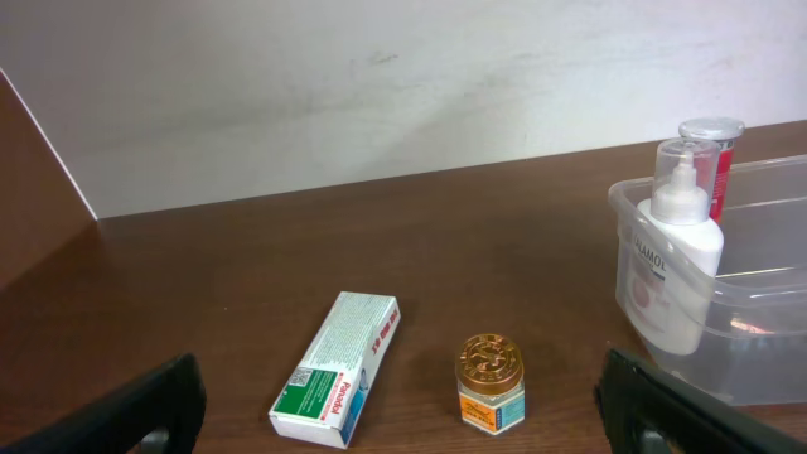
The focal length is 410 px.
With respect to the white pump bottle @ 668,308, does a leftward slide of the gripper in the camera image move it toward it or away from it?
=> away from it
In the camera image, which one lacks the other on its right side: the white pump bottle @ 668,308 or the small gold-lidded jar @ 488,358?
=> the white pump bottle
